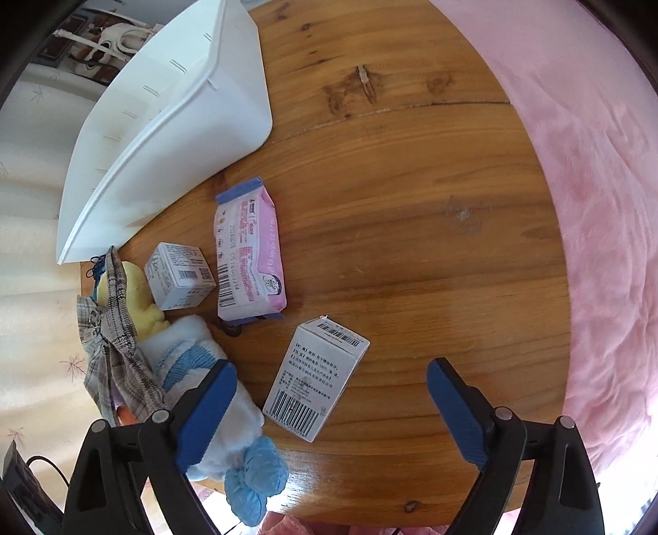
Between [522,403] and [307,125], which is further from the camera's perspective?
[307,125]

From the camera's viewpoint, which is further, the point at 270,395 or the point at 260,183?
the point at 260,183

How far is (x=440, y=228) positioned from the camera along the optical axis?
132mm

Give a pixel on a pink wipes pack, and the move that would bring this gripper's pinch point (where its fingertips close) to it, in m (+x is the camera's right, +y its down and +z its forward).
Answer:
(249, 257), offset (-0.048, -0.055, 0.008)

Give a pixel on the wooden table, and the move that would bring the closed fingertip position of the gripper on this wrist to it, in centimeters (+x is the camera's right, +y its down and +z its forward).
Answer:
(411,205), offset (4.4, -8.5, 0.7)

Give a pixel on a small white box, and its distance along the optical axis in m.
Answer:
(180, 273), 0.148 m

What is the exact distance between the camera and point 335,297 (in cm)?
15.2

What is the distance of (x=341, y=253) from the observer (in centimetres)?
15.0

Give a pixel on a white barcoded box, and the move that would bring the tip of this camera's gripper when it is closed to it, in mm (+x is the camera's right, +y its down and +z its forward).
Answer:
(314, 380), offset (-10, 8, -9)

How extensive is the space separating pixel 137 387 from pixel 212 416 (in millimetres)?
79

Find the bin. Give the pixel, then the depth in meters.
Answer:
[164, 136], 0.103 meters

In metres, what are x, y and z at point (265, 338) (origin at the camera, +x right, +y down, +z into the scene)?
(-0.046, 0.033, 0.168)

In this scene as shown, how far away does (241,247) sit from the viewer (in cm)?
13.8

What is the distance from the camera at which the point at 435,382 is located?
10.4 centimetres

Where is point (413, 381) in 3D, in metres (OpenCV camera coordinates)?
(0.048, 0.054, 0.139)

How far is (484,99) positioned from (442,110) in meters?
0.037

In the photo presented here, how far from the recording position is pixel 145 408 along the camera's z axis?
11.4 cm

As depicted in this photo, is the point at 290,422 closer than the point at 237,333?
Yes

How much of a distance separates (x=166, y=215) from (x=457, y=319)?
257 millimetres

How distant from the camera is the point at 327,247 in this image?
0.152 meters

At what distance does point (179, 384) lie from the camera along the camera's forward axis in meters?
0.128

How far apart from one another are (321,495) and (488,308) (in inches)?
7.52

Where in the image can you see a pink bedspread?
(596, 205)
